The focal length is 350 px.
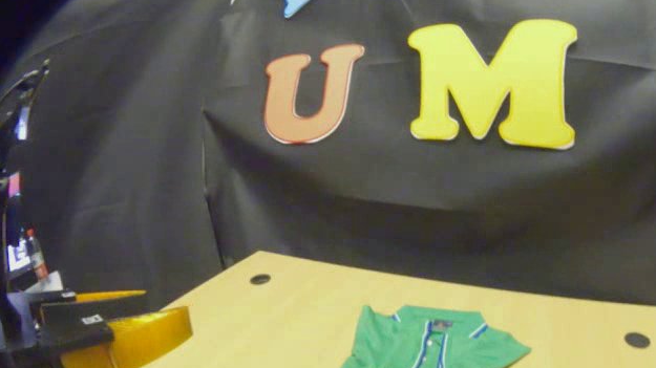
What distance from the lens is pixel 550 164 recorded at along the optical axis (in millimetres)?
539

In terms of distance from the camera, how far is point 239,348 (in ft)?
1.731

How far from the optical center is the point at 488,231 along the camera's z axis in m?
0.647

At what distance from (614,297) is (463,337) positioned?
392mm

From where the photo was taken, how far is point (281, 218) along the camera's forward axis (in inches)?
39.67

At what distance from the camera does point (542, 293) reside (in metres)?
0.591

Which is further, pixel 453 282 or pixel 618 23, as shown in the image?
pixel 453 282

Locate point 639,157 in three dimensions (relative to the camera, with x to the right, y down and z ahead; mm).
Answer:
(541, -95, 415)

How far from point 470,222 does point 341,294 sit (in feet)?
1.083

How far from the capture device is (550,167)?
21.23 inches

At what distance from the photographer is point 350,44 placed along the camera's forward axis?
785 mm

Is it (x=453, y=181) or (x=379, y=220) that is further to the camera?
(x=379, y=220)

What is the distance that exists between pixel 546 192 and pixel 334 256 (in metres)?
0.591

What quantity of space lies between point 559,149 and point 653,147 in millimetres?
189

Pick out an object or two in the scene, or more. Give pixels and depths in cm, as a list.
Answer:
- wooden table [263, 352]: 50.9 cm

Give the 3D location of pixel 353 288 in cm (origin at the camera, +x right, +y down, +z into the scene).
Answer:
(4.9, 25.6, 69.7)

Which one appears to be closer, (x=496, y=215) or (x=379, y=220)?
(x=496, y=215)

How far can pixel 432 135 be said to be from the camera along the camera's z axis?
69.2cm
